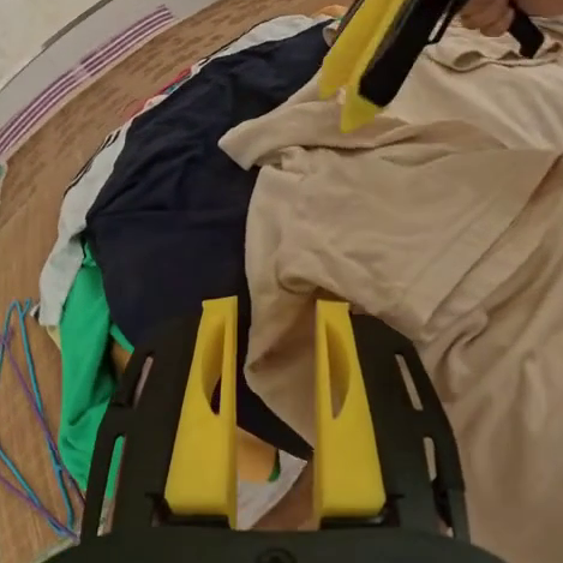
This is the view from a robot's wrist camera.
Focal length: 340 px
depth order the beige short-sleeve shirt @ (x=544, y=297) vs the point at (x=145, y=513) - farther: beige short-sleeve shirt @ (x=544, y=297)
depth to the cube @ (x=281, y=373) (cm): Not in this picture
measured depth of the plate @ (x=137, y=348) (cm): Not in view
